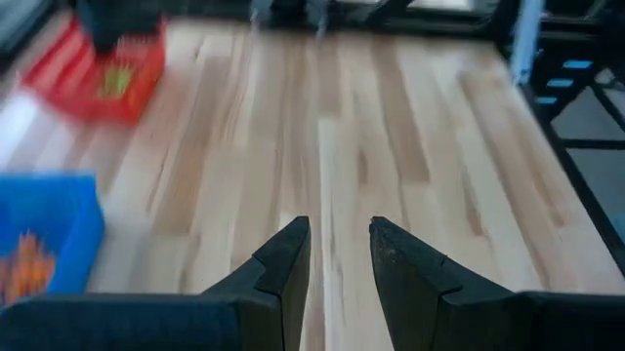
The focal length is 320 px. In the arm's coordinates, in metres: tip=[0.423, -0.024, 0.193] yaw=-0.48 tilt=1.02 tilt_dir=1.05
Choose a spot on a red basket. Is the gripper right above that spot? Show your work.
Red basket: pixel (63, 78)
Going straight down, the gripper lands at: (314, 347)
Error right in the picture ≈ -0.306 m
Error up in the picture ≈ 0.279 m
Picture right, in the arm's axes = (cos(yaw), sin(yaw)) = (cos(-0.48), sin(-0.48)) = (0.887, -0.462)
Picture up, in the arm's axes = (-sin(yaw), cos(yaw)) = (0.462, 0.887)
Move = error right × picture right + error up × picture up = -0.306 × (0.887, -0.462) + 0.279 × (0.462, 0.887) = (-0.143, 0.389) m
Target = tip + move = (0.423, -0.024) + (-0.143, 0.389) = (0.280, 0.365) m
Length of the move = √((-0.143)² + 0.389²) = 0.414 m
Lined up (within 0.02 m)? 0.414 ≥ 0.02, so no
